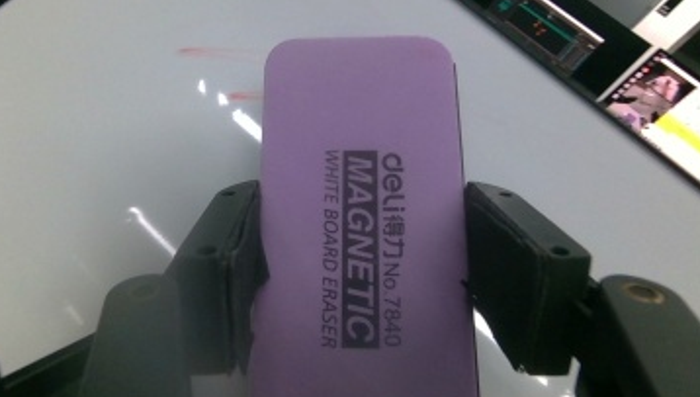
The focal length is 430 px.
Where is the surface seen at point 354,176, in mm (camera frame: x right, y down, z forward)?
(1, -5, 91)

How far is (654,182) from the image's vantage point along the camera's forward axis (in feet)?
0.44

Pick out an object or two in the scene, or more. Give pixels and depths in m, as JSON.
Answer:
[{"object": "purple eraser", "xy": [364, 225], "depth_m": 0.091}]

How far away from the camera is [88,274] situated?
0.12 meters

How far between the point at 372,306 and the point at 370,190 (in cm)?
2.4

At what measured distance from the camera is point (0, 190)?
12.1 centimetres

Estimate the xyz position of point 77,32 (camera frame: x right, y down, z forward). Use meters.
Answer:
(-0.093, -0.057, 0.137)

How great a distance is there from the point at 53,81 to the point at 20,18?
29 millimetres

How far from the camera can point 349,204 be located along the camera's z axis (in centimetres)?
9.1

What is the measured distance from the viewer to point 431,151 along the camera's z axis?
9.2cm

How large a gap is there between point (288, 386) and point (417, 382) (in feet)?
0.09

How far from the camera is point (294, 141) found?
93 mm

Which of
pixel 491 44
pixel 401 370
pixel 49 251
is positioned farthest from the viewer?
pixel 491 44

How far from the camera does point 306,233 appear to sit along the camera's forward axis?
0.295 feet

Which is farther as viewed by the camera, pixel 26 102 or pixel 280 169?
pixel 26 102

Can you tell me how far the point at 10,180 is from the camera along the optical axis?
12.2cm

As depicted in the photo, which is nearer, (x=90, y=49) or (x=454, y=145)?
(x=454, y=145)

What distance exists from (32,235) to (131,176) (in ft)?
0.11
